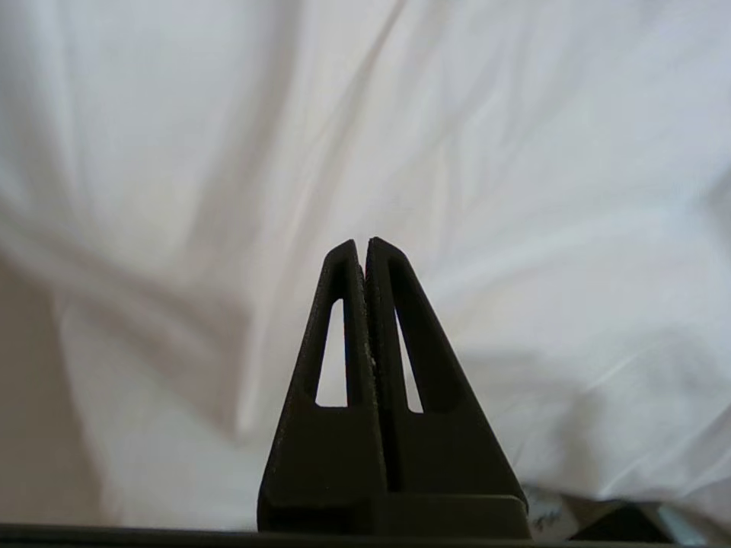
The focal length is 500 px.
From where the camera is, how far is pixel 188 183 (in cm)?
31.9

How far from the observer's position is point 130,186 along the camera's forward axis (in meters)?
0.314

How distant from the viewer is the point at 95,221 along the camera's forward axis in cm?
30.5

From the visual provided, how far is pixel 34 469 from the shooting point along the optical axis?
0.888 ft

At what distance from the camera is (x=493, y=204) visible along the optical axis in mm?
350

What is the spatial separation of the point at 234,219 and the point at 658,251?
29.5cm

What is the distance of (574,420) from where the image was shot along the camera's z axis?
0.351 metres

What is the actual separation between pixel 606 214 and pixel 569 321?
0.088 meters

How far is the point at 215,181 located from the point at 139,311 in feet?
0.322

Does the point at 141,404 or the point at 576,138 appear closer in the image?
the point at 141,404

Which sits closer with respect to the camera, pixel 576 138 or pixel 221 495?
pixel 221 495

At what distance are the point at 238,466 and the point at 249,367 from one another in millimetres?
57

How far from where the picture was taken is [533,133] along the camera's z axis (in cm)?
37.9

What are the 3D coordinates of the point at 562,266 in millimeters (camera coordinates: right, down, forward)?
(130, -5, 344)

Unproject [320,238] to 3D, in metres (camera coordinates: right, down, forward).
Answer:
(-0.029, -0.023, 0.316)

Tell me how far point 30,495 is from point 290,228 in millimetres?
221

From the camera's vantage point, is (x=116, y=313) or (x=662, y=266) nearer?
(x=116, y=313)

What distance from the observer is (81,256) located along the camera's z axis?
0.297 metres

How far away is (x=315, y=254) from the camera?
12.26 inches

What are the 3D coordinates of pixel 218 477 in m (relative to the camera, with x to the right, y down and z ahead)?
(-0.085, 0.118, 0.278)
